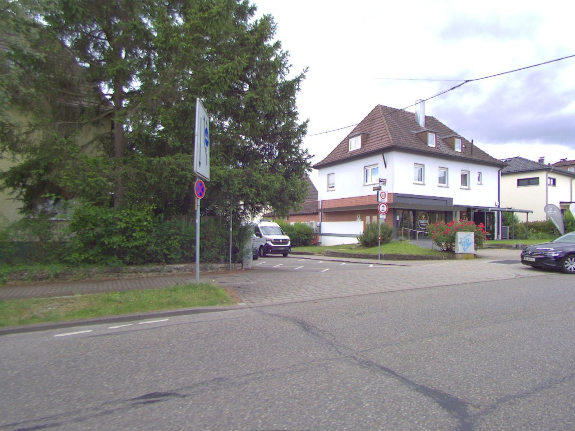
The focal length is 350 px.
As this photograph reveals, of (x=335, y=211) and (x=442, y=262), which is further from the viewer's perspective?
(x=335, y=211)

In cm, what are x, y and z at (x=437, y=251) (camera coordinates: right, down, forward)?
(739, 171, 1754)

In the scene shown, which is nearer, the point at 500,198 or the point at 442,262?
the point at 442,262

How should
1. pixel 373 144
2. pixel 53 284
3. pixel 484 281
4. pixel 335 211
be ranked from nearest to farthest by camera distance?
pixel 53 284, pixel 484 281, pixel 373 144, pixel 335 211

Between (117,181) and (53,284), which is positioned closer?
(53,284)

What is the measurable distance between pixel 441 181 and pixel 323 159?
10185mm

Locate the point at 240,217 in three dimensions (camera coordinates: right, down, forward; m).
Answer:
(-1.74, 0.05, 13.21)

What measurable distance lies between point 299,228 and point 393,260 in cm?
1580

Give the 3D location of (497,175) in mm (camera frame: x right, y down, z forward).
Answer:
(18471, -3350, 31369)

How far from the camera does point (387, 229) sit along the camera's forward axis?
74.4ft

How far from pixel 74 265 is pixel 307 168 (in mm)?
8249

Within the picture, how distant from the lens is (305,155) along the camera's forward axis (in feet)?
43.0

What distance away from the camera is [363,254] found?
20090mm

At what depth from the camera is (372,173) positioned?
90.3 feet

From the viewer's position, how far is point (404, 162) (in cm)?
2579

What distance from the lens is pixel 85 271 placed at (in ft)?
29.9

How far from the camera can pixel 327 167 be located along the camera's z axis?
32.1 meters

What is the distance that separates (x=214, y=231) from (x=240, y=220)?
5.25 ft

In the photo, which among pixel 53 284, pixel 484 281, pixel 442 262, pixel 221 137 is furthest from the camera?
pixel 442 262

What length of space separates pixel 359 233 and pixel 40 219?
17775 mm

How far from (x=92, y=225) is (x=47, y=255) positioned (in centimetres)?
130

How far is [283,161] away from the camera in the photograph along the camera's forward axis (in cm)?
1358

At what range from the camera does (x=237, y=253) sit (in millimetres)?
12044
